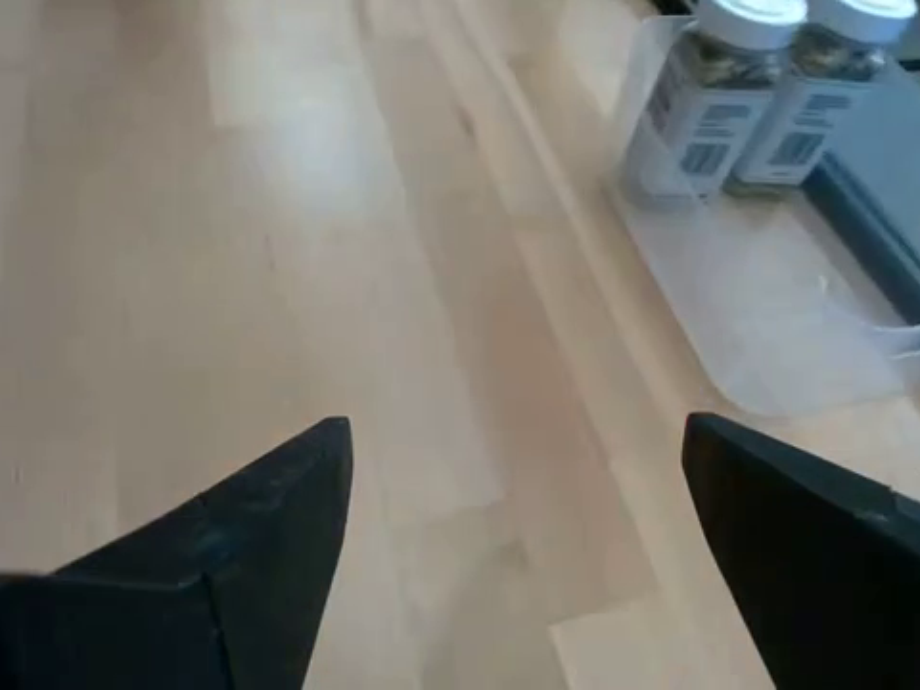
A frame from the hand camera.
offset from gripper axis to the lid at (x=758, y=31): right by 117 mm; up by 89 mm
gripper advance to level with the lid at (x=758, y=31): 195 mm
